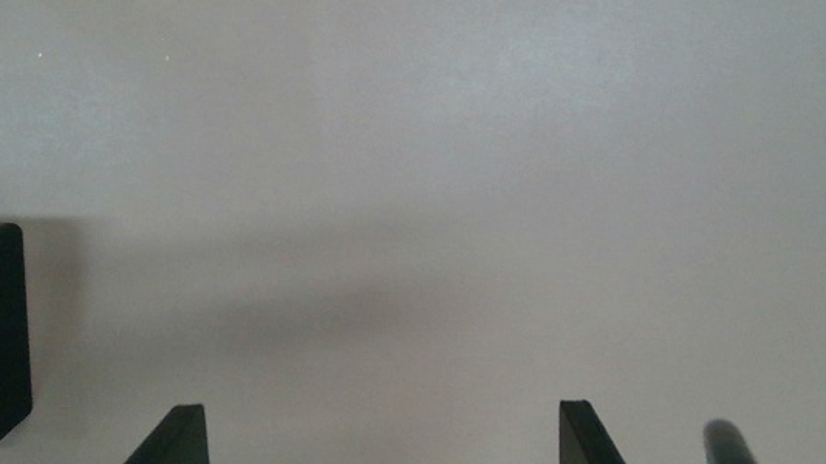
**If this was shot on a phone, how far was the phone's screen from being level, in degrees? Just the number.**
10

